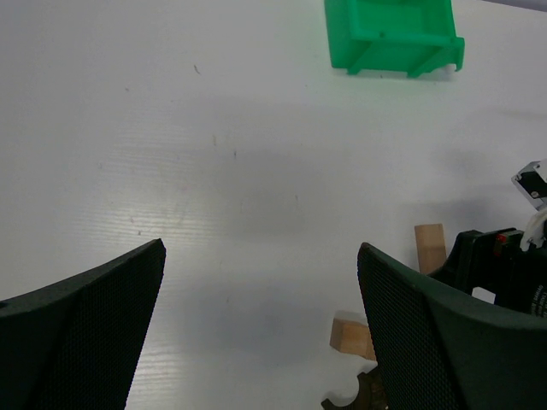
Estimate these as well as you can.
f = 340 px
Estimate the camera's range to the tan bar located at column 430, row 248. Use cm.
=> 40.1 cm.
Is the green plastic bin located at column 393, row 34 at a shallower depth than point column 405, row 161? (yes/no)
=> Yes.
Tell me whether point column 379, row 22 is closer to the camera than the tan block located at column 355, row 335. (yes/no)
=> No.
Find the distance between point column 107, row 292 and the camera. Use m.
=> 0.100 m.
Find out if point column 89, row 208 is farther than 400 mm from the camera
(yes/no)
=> No.
